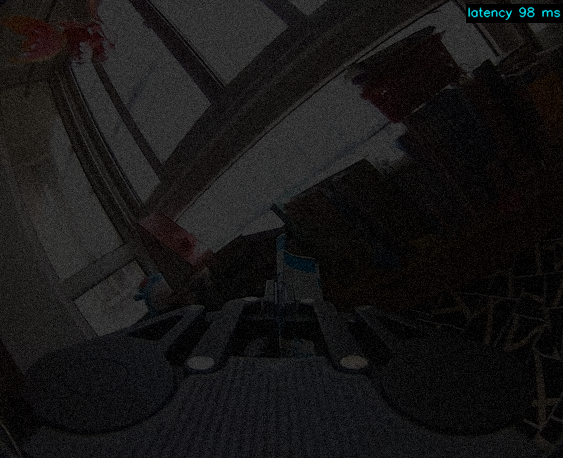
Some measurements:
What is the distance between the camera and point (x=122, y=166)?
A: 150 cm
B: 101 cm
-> B
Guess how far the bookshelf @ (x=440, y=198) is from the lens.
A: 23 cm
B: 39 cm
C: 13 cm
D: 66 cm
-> B
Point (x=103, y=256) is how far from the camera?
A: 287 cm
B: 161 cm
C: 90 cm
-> C
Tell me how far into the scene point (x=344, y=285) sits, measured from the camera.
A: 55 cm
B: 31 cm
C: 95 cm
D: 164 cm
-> A
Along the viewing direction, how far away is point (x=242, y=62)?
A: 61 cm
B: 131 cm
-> A
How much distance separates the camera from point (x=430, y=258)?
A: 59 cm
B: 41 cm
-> B
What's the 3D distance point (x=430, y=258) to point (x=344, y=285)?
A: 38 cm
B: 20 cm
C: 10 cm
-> B
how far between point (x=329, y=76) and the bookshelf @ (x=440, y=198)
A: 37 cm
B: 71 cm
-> A
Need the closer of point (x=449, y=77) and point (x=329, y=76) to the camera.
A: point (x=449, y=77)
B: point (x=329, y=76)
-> A
